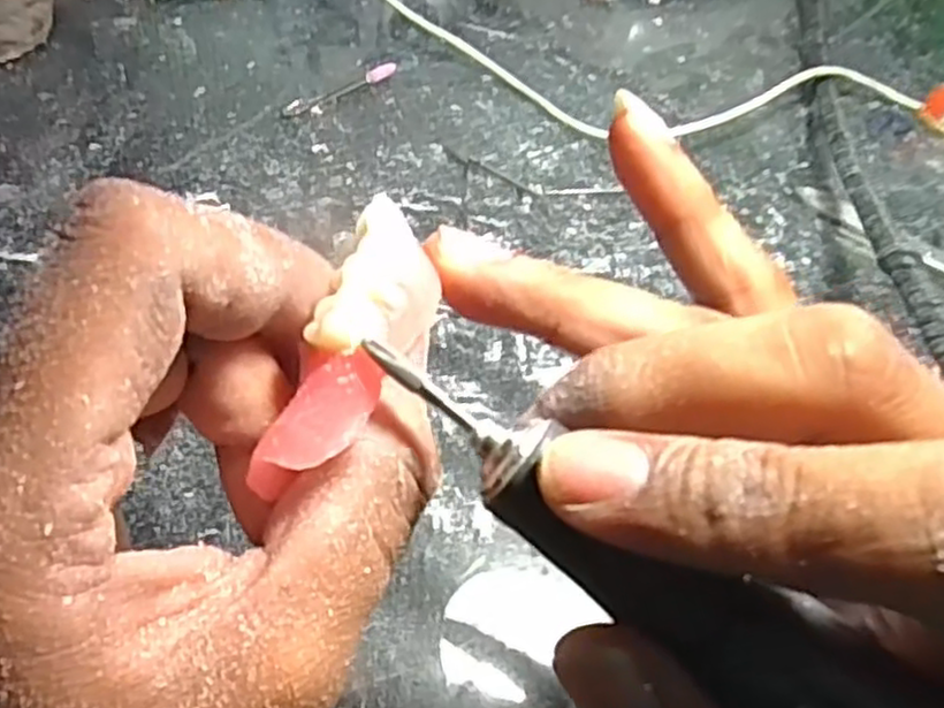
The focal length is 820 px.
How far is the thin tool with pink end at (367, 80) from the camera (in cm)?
39.2
